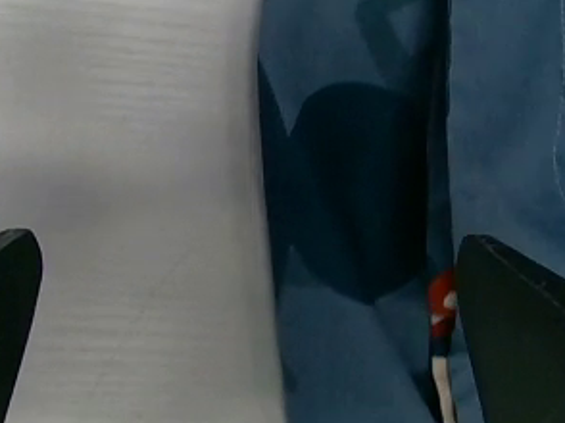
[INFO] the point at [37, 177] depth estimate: 205 mm
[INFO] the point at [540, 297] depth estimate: 107 mm
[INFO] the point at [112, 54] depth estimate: 204 mm
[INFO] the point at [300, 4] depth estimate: 219 mm
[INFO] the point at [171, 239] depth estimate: 223 mm
